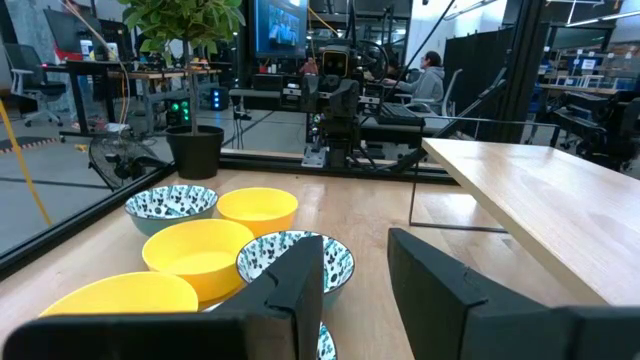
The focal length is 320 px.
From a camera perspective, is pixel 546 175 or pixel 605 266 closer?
pixel 605 266

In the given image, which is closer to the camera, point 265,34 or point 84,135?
point 265,34

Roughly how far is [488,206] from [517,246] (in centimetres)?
30.4

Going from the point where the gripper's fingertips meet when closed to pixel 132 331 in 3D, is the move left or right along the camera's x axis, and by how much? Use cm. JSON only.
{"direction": "left", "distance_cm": 3.2}

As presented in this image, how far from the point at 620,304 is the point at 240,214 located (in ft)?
1.443

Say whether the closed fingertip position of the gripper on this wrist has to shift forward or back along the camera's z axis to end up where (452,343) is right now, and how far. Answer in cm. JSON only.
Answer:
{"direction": "back", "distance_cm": 4.6}

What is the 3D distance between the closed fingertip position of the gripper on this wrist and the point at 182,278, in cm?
23.2

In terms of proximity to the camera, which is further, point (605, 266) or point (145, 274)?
point (145, 274)

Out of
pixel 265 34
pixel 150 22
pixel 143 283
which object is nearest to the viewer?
pixel 143 283

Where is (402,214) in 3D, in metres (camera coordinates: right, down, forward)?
(0.144, 0.056, 0.584)

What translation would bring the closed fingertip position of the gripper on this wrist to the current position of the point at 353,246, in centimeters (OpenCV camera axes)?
(3.5, 7.2, 36.0)

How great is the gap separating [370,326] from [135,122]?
4.775m

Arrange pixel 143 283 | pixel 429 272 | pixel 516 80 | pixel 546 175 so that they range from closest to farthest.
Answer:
pixel 429 272 < pixel 143 283 < pixel 546 175 < pixel 516 80

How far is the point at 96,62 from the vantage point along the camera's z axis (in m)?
3.616

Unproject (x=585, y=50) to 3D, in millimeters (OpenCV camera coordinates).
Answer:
(3202, -1619, 3897)

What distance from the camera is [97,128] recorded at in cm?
397.1

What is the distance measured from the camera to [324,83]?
0.572m

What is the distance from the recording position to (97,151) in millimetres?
2269

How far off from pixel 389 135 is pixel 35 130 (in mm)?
4853

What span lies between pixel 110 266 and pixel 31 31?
5.168m

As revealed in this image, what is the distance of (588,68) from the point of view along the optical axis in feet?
12.530

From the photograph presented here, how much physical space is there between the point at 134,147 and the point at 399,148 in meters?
2.007

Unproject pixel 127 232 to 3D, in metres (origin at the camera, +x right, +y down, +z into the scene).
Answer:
(-0.282, 0.071, 0.465)

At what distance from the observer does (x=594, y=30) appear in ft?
12.600

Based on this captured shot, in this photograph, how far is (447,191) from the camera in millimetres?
711

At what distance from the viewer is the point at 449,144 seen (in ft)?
1.501

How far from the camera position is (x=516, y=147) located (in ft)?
1.536
